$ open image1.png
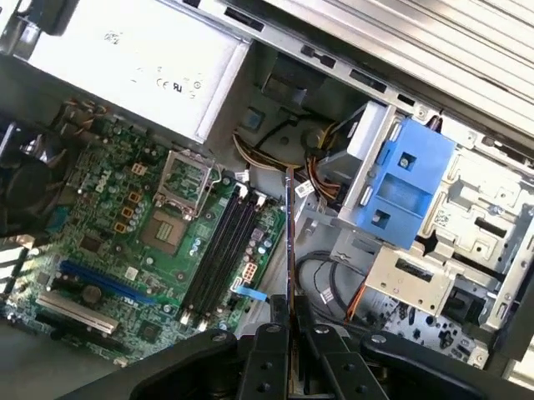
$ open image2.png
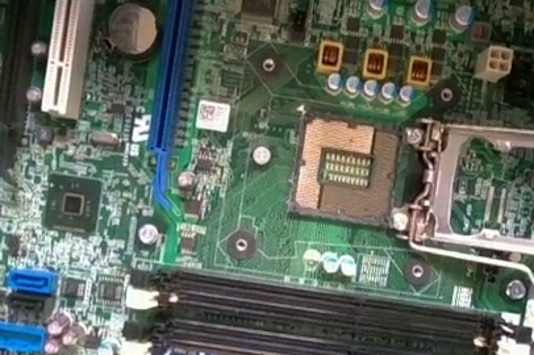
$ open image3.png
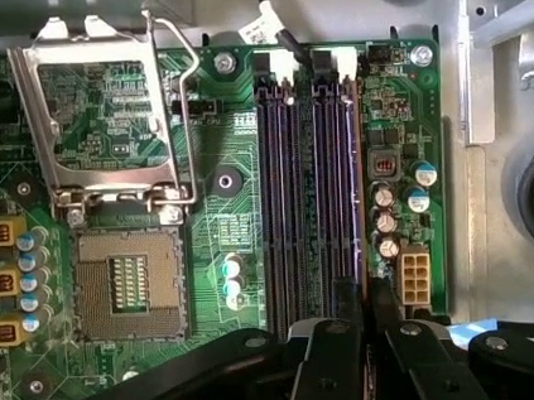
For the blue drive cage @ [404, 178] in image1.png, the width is 4.5 cm.
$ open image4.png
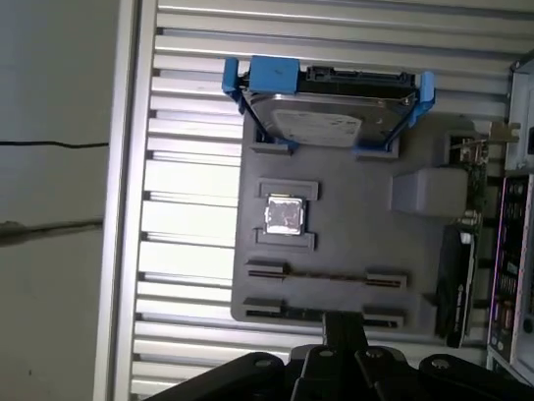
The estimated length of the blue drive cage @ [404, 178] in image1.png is 8.2 cm.
